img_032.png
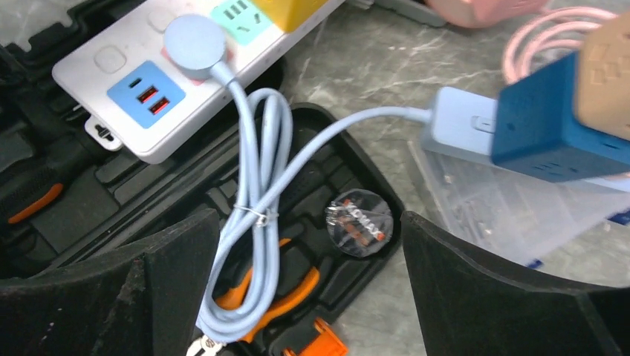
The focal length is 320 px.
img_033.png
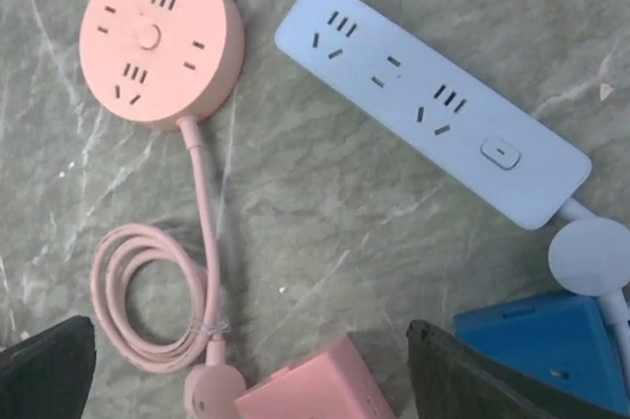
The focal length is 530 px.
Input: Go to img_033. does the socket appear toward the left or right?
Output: right
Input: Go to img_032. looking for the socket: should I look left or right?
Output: left
